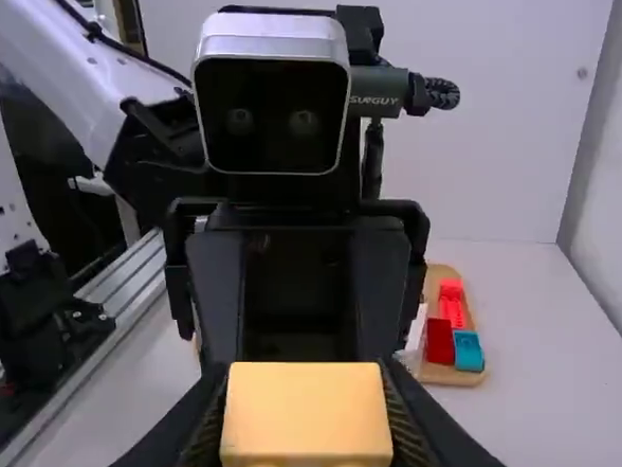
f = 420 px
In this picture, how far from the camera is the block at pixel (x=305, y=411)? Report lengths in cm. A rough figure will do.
8 centimetres
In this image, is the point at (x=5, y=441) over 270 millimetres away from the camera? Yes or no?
Yes
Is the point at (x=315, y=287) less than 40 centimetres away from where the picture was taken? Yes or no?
Yes
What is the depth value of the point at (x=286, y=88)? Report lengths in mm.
111 millimetres
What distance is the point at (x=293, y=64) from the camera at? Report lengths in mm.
105 millimetres
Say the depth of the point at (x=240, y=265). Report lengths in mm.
130 millimetres
